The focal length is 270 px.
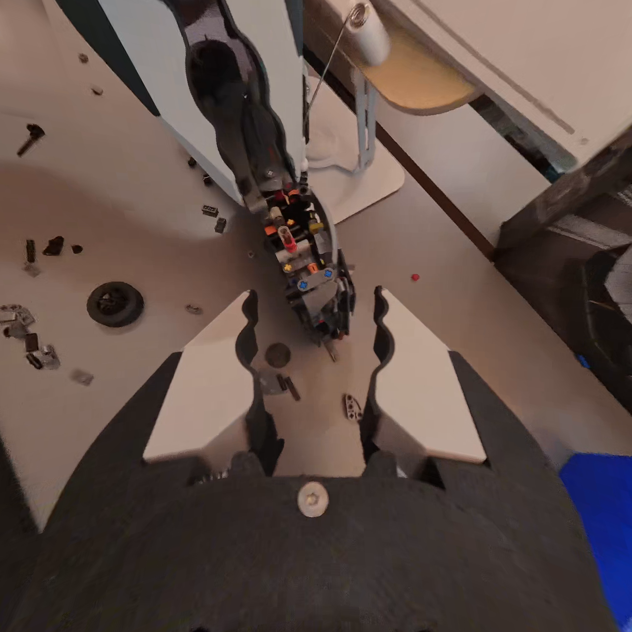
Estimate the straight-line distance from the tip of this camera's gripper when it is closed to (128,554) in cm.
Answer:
12.6

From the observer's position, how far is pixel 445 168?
36.8cm

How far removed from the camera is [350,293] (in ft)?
0.606

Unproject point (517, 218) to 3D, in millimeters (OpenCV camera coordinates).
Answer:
(240, -117, 317)

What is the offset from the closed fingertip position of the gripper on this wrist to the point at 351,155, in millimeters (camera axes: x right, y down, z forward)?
(46, -194, 194)

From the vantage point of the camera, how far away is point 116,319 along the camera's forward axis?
0.242 m

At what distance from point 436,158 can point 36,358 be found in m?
0.508

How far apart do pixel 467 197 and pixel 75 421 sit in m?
0.497

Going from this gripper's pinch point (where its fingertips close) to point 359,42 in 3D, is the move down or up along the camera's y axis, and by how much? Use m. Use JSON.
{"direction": "up", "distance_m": 0.150}

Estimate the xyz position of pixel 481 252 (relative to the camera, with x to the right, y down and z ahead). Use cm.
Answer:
(20.7, -7.9, 33.1)

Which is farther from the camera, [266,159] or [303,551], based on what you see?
[266,159]

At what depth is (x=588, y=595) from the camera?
4.2 cm

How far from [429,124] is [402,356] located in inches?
17.48

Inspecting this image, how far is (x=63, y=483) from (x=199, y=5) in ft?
1.115

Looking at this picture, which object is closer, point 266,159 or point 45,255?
point 266,159

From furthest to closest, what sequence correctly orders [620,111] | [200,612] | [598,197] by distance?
1. [598,197]
2. [620,111]
3. [200,612]

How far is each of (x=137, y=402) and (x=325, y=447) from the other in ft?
0.675

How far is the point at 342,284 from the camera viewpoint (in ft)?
0.544

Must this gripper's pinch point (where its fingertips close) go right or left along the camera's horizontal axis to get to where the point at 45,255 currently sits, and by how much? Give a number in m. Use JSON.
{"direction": "left", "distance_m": 0.272}

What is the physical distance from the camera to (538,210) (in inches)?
11.14

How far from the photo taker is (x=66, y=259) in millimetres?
268

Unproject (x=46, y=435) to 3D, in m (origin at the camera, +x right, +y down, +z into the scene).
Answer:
(-0.225, 0.100, 0.221)

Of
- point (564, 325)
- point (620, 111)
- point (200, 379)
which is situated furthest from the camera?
point (564, 325)

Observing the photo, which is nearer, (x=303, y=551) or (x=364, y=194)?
(x=303, y=551)

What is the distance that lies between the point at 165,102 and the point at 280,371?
0.686 ft

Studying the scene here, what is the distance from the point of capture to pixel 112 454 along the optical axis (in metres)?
0.060

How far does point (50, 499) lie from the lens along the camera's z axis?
209 millimetres
